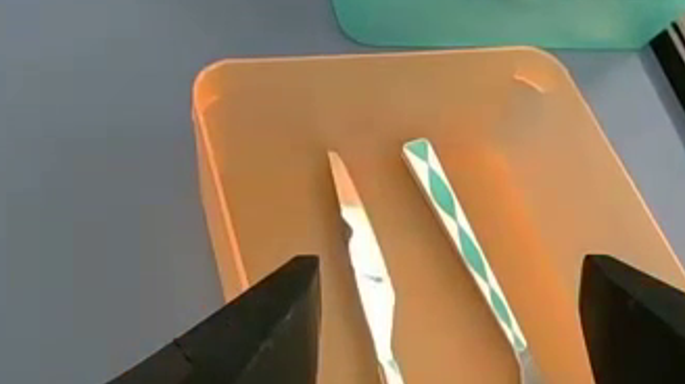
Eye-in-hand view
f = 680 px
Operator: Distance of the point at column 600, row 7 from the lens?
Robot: 420 mm
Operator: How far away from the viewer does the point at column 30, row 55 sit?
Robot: 349 mm
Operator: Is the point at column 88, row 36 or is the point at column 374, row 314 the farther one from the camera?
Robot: The point at column 88, row 36
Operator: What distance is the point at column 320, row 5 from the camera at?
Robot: 422 mm
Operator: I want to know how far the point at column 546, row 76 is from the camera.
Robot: 344 mm
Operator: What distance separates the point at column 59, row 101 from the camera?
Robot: 338 mm
